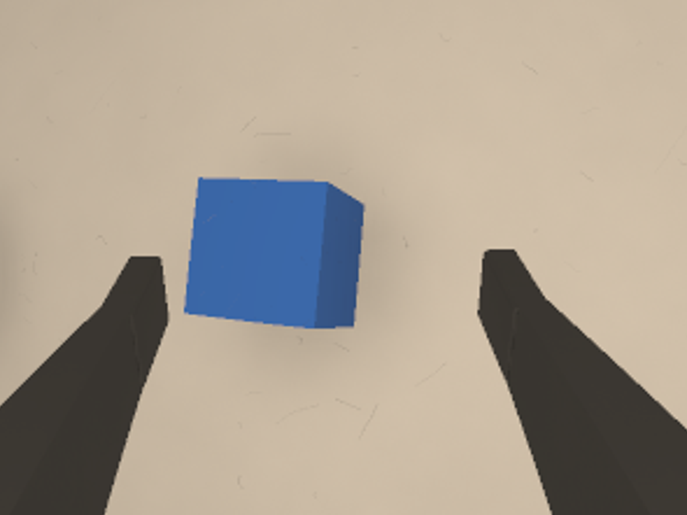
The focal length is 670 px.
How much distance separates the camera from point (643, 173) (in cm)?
22.2

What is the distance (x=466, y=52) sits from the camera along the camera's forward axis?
244 mm

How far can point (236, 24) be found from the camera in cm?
27.3

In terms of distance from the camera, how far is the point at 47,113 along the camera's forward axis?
299 millimetres

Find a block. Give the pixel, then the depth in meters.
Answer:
(275,252), 0.210 meters

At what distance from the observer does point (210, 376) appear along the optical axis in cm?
26.2

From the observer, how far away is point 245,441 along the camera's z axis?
255mm

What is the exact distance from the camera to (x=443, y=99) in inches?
9.64

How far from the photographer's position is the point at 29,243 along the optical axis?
0.29 m

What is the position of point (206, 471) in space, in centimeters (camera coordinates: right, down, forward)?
(-5.4, 8.7, 25.9)

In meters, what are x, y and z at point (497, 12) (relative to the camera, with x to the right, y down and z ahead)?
(0.060, -0.093, 0.241)
